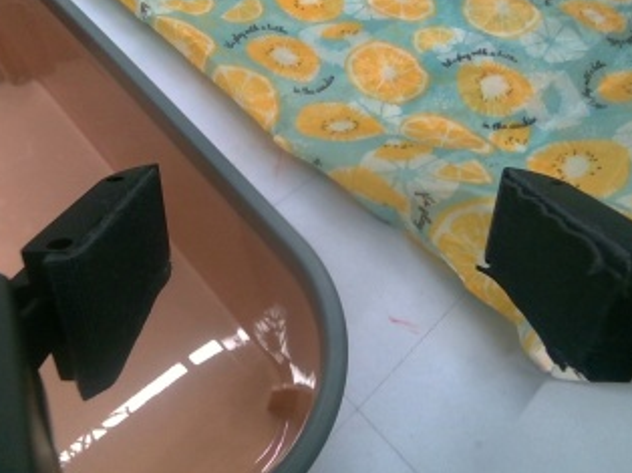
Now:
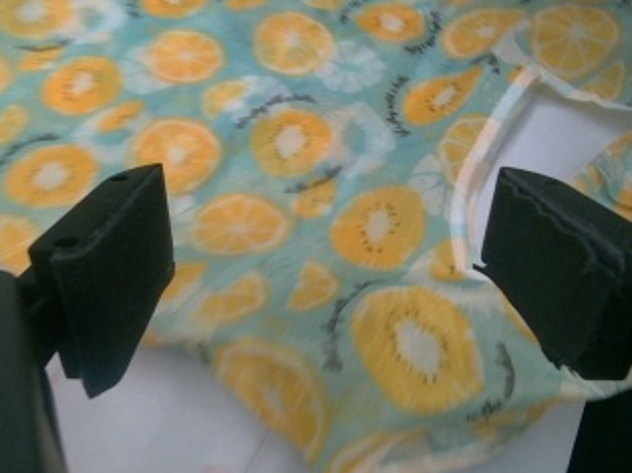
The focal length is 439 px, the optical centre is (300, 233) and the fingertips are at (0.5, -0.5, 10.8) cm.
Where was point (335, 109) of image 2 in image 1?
[536, 72]
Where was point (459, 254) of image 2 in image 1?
out of view
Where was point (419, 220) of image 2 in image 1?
[624, 168]
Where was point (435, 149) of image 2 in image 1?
out of view
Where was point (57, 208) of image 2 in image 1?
[291, 81]
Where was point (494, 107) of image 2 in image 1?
out of view
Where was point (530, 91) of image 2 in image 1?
out of view
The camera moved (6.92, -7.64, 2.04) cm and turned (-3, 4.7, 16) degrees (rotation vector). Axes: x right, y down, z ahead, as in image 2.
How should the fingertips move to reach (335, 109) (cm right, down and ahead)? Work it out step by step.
In image 1: (536, 72)
Lens distortion: small
With the camera's turn undone = (536, 72) rotated by (3, -4.7, -16) degrees = (442, -2)
Shift in y = -2 - 109 = -111 px
Pixels from centre = -2 - 233 = -235 px
Depth = (focal length * move down - pixels from centre * move ahead) / shift = (439 * (-7.64) - (-235) * 2.04) / (-111) = (-3353.96 - (-479.4)) / (-111) = -2874.56 / (-111) = 25.9 cm
Right of the camera = (x - centre x) * depth / focal length = (335 - 300) * 25.9 / 439 = 2.1 cm
Down from the camera = (y - centre y) * depth / focal length = (109 - 233) * 25.9 / 439 = -7.3 cm
From the fingertips = (right, down, depth) - fingertips = (2.1, -7.3, 25.9) - (0.5, -0.5, 10.8) = (1.6, -6.8, 15.1) cm
Between the fingers? no
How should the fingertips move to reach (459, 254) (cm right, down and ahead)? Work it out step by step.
In image 1: out of view, so can't triangulate
Depth ~ 19.1 cm
Right of the camera = (x - centre x) * depth / focal length = (459 - 300) * 19.1 / 439 = 6.9 cm
Down from the camera = (y - centre y) * depth / focal length = (254 - 233) * 19.1 / 439 = 0.9 cm
From the fingertips = (right, down, depth) - fingertips = (6.9, 0.9, 19.1) - (0.5, -0.5, 10.8) = (6.4, 1.4, 8.3) cm
Between the fingers? no
